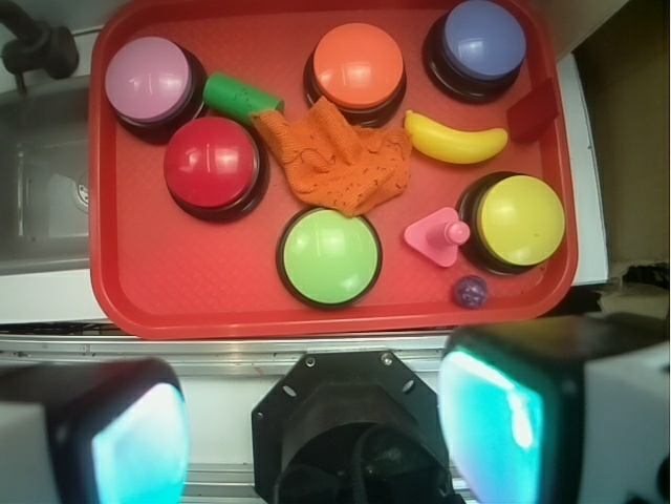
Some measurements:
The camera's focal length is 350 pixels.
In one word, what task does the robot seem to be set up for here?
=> Sorting
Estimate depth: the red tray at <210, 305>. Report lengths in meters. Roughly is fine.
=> 0.29m
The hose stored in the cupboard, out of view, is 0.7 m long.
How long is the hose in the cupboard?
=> 0.7 m
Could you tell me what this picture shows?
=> A gripper's view looks down on a red tray beside a sink, holding several colourful dome-shaped buttons, an orange cloth, a yellow banana and a few other small objects.
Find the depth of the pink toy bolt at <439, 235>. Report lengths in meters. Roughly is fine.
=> 0.26m
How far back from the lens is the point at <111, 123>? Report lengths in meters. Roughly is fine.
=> 0.29m
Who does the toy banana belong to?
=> The photo can't tell me who owns the banana.
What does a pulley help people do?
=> Lift heavy loads
